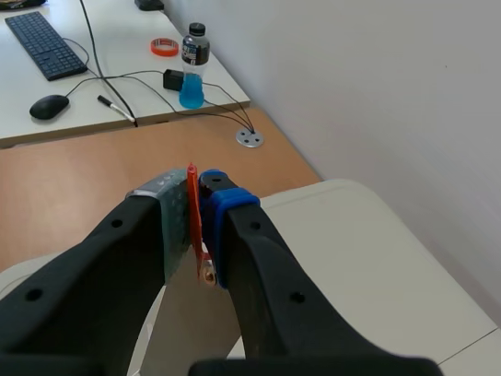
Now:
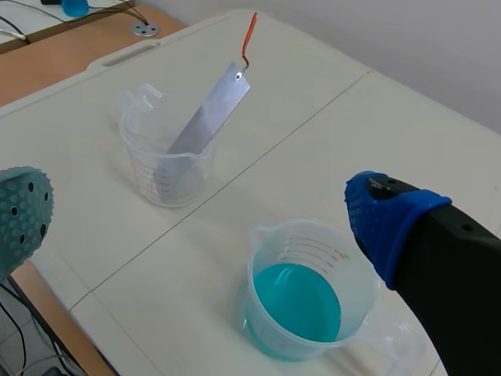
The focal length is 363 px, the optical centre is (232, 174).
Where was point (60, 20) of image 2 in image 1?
[172, 109]
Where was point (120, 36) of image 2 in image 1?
[221, 139]
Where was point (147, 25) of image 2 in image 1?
[253, 134]
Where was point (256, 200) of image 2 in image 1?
out of view
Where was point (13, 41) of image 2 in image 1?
[122, 122]
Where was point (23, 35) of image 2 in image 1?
[133, 117]
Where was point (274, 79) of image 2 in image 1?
[359, 301]
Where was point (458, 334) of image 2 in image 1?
on the gripper
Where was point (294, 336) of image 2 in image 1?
out of view
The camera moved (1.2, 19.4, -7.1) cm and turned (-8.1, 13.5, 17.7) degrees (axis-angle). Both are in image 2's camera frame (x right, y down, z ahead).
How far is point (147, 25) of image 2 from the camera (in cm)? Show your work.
In image 1: (253, 134)
Lens distortion: small
Without the rotation = (253, 134) rotated by (8.1, -13.5, -17.7) degrees = (145, 89)
Shift in y = 89 - 25 = 64 px
Pixels from centre = 89 - 174 = -85 px
Depth = (focal length · move down - pixels from centre · move ahead) / shift = (363 · 19.4 - (-85) · (-7.1)) / 64 = (7042.2 - 603.5) / 64 = 6438.7 / 64 = 100.6 cm
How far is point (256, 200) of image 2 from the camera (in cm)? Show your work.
In image 1: out of view, so can't triangulate
Depth by eye ≈ 39.9 cm
